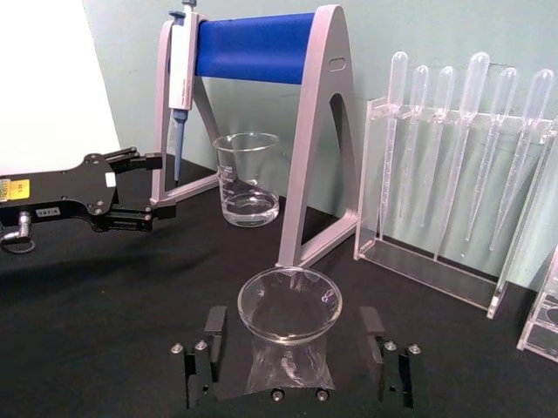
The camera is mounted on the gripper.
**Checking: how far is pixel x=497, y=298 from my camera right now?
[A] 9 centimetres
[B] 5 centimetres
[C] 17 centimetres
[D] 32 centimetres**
D

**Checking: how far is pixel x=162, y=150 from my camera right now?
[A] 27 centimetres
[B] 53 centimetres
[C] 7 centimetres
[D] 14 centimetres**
B

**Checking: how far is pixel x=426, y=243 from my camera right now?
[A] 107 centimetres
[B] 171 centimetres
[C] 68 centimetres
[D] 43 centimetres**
D

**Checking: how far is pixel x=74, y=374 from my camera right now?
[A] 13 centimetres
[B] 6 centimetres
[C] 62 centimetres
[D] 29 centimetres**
D

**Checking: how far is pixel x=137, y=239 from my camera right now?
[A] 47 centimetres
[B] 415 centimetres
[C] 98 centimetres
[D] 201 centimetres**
A

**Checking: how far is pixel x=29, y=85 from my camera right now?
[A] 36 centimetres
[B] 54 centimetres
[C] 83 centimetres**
C

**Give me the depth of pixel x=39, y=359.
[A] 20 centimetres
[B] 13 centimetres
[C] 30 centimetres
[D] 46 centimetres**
C

